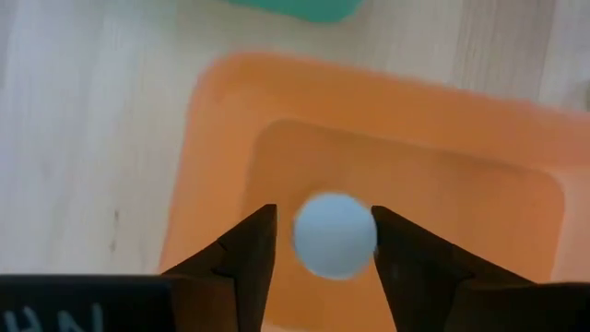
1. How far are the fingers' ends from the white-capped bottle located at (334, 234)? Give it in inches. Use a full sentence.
The straight-line distance between the gripper tips and the white-capped bottle located at (334, 234) is 0.7 inches.
